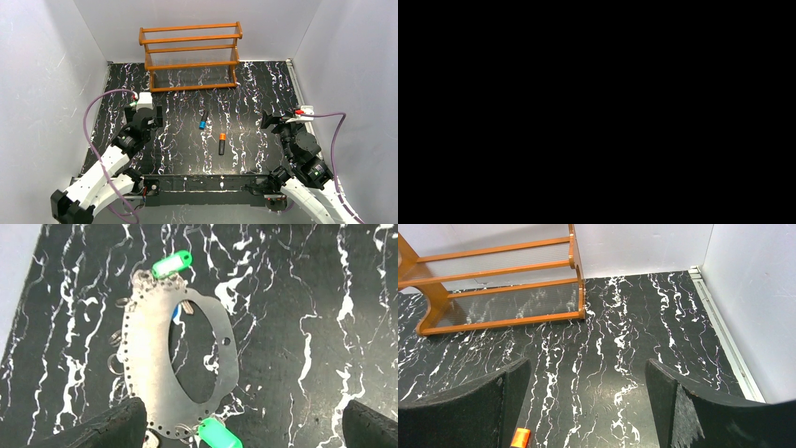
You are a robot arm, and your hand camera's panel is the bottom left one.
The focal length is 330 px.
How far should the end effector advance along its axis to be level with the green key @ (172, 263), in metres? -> 0.245 metres
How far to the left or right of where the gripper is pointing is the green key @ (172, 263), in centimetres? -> left 8.4 centimetres
